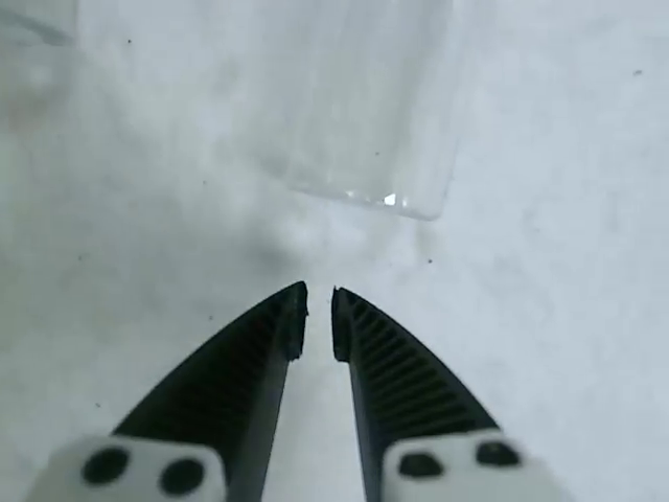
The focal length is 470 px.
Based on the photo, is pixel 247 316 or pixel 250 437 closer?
pixel 250 437

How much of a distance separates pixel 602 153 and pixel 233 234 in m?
0.122

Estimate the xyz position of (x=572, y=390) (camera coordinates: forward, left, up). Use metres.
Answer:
(0.161, -0.078, -0.047)

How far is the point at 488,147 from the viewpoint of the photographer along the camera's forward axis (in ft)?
0.496

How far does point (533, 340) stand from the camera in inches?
6.25

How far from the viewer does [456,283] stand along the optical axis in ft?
0.511

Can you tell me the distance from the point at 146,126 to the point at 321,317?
81 millimetres

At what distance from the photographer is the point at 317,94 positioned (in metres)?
0.147

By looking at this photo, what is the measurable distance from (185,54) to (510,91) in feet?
0.333

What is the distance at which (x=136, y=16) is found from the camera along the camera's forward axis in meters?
0.143

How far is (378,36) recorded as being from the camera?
14.6 centimetres

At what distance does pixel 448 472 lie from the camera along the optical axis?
0.073 metres

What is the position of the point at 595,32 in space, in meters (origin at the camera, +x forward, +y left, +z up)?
(0.149, -0.080, 0.069)

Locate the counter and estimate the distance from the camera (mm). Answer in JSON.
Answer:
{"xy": [564, 209], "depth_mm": 155}

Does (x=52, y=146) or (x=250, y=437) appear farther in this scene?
(x=52, y=146)

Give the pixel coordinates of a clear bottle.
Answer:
(366, 115)

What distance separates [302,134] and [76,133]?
69 millimetres

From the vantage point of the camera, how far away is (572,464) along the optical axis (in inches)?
6.45
